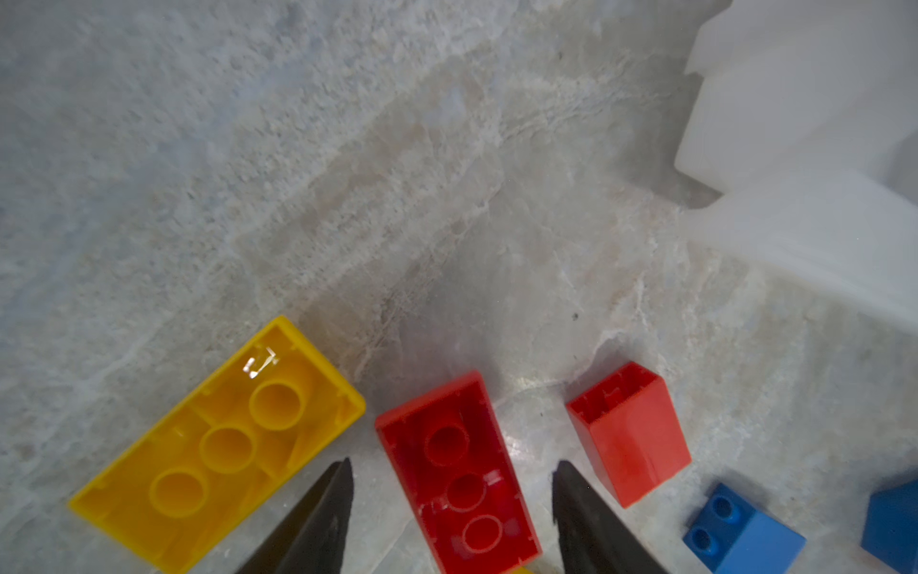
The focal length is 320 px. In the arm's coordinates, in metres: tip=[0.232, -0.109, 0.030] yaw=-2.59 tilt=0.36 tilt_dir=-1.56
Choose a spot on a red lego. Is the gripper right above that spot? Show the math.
Red lego: pixel (441, 439)
Where the gripper would land: (447, 472)
Error right in the picture ≈ -0.001 m
Error up in the picture ≈ 0.009 m
Picture right, in the arm's axes = (cos(yaw), sin(yaw)) = (cos(-2.59), sin(-2.59)) = (-0.852, -0.524)
Picture up, in the arm's axes = (-sin(yaw), cos(yaw)) = (0.524, -0.852)
Move = error right × picture right + error up × picture up = -0.001 × (-0.852, -0.524) + 0.009 × (0.524, -0.852) = (0.006, -0.007) m
Goal = tip + move = (0.232, -0.109) + (0.006, -0.007) = (0.238, -0.116) m
Distance to move = √(0.006² + (-0.007)²) = 0.009 m
Lined up (within 0.02 m)? 0.009 < 0.02, so yes
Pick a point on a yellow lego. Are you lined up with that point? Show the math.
Yellow lego: pixel (180, 489)
Where the gripper would land: (447, 472)
Error right in the picture ≈ -0.069 m
Error up in the picture ≈ 0.006 m (measured in the arm's xy plane; from this camera angle, the point appears below the landing spot)
Picture right, in the arm's axes = (cos(yaw), sin(yaw)) = (cos(-2.59), sin(-2.59)) = (-0.852, -0.524)
Picture up, in the arm's axes = (-sin(yaw), cos(yaw)) = (0.524, -0.852)
Move = error right × picture right + error up × picture up = -0.069 × (-0.852, -0.524) + 0.006 × (0.524, -0.852) = (0.062, 0.031) m
Goal = tip + move = (0.232, -0.109) + (0.062, 0.031) = (0.294, -0.078) m
Distance to move = √(0.062² + 0.031²) = 0.069 m
Lined up (within 0.02 m)? 0.069 ≥ 0.02, so no
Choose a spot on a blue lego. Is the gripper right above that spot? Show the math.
Blue lego: pixel (741, 543)
Where the gripper would land: (447, 472)
Error right in the picture ≈ 0.129 m
Error up in the picture ≈ -0.054 m
Picture right, in the arm's axes = (cos(yaw), sin(yaw)) = (cos(-2.59), sin(-2.59)) = (-0.852, -0.524)
Picture up, in the arm's axes = (-sin(yaw), cos(yaw)) = (0.524, -0.852)
Move = error right × picture right + error up × picture up = 0.129 × (-0.852, -0.524) + (-0.054) × (0.524, -0.852) = (-0.138, -0.022) m
Goal = tip + move = (0.232, -0.109) + (-0.138, -0.022) = (0.094, -0.131) m
Distance to move = √((-0.138)² + (-0.022)²) = 0.140 m
Lined up (within 0.02 m)? 0.140 ≥ 0.02, so no
